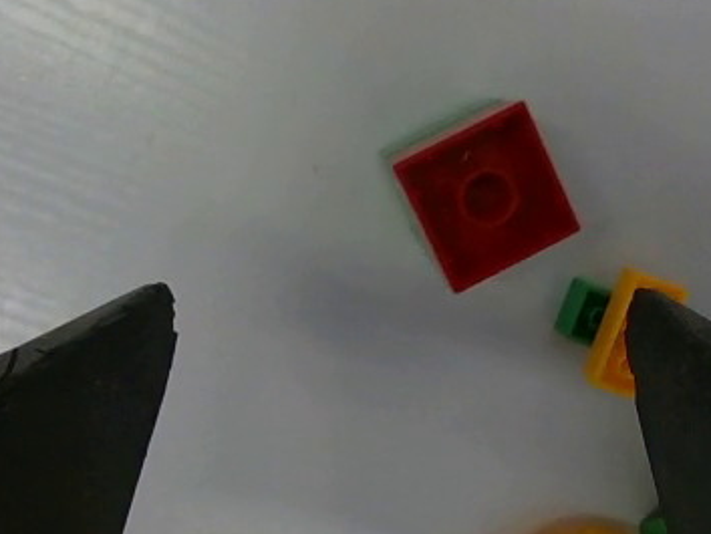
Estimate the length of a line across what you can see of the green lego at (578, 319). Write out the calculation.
Real size: about 1.7 cm
Edge pixels: (571, 339), (593, 283)
Apparent size = sqrt((593 - 571)^2 + (339 - 283)^2) = 60 px
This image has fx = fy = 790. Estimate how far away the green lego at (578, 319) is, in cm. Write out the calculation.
Distance = focal length * real size / apparent size = 790 * 1.7 / 60 = 22.4 cm
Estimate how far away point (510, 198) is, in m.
0.173
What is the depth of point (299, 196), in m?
0.204
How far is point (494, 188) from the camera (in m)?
0.173
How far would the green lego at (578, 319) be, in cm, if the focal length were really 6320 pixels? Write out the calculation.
Distance = focal length * real size / apparent size = 6320 * 1.7 / 60 = 179.1 cm
